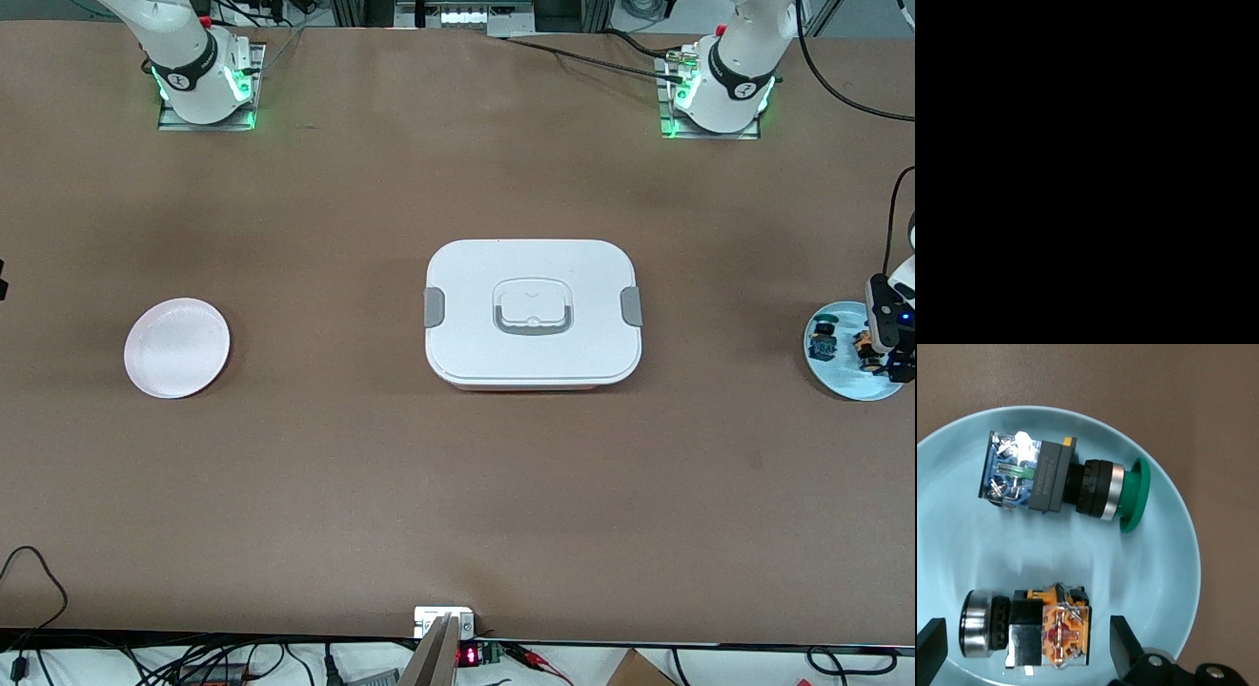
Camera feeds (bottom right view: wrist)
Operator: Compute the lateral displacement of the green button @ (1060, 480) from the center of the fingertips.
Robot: 0.6 inches to the right
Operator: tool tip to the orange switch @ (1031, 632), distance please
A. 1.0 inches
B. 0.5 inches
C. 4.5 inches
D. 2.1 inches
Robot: A
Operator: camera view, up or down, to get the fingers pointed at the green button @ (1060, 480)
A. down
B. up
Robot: B
